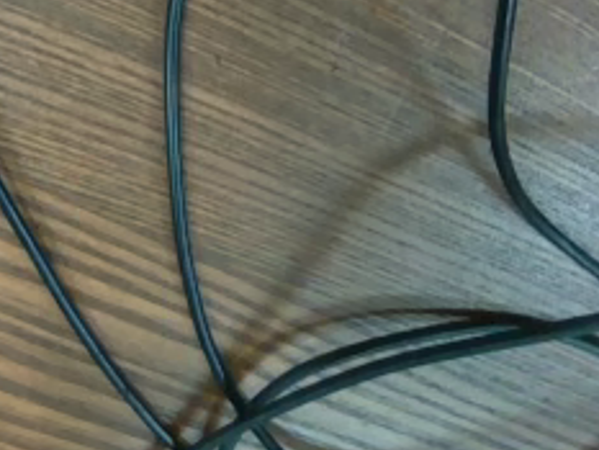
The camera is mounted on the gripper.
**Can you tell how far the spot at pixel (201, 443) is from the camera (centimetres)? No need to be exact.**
It's about 22 cm away.

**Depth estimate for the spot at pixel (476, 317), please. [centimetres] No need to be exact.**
It's about 24 cm away.

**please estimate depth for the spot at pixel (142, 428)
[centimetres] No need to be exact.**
Close to 22 cm.

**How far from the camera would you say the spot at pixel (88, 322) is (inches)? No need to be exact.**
It's roughly 8 in from the lens.

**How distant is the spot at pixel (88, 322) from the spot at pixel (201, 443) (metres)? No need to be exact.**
About 0.05 m apart.

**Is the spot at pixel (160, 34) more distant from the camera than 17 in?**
No

